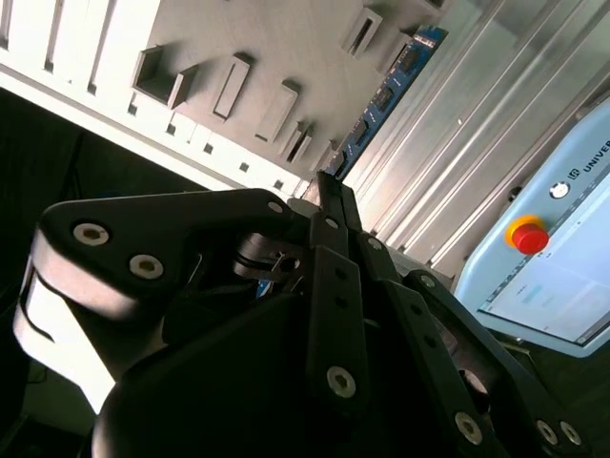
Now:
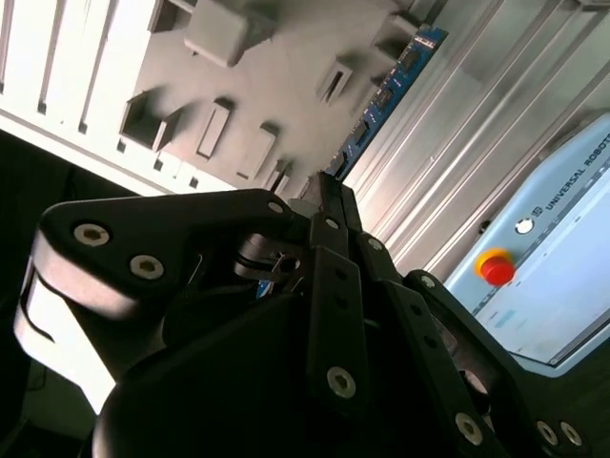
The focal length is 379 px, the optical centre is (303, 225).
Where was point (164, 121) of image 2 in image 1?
[180, 75]
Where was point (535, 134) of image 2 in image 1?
[570, 93]
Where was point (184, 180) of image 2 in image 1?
[198, 145]
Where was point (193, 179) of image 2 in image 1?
[208, 145]
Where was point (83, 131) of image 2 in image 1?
[92, 91]
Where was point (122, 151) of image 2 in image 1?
[133, 113]
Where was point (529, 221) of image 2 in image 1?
[564, 185]
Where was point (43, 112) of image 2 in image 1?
[50, 70]
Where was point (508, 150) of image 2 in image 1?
[541, 111]
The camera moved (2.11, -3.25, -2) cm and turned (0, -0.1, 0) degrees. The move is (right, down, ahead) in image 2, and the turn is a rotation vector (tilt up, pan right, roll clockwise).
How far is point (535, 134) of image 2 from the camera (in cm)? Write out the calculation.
Match in image 1: (570, 93)
Lens distortion: small
With the camera's turn undone = (570, 93) rotated by (0, 0.1, 0) degrees = (571, 93)
Disparity in y = 93 − 134 = -41 px
Pixels from centre = 93 − 225 = -132 px
Depth = (focal length × move down − pixels from centre × move ahead) ÷ disparity = (379 × (-3.25) − (-132) × (-2)) ÷ (-41) = (-1231.75 − 264) ÷ (-41) = -1495.75 ÷ (-41) = 36.5 cm
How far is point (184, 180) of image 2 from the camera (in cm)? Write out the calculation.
Match in image 1: (198, 145)
Lens distortion: small
With the camera's turn undone = (198, 145) rotated by (0, 0.1, 0) degrees = (199, 145)
Disparity in y = 145 − 180 = -35 px
Pixels from centre = 145 − 225 = -80 px
Depth = (focal length × move down − pixels from centre × move ahead) ÷ disparity = (379 × (-3.25) − (-80) × (-2)) ÷ (-35) = (-1231.75 − 160) ÷ (-35) = -1391.75 ÷ (-35) = 39.8 cm
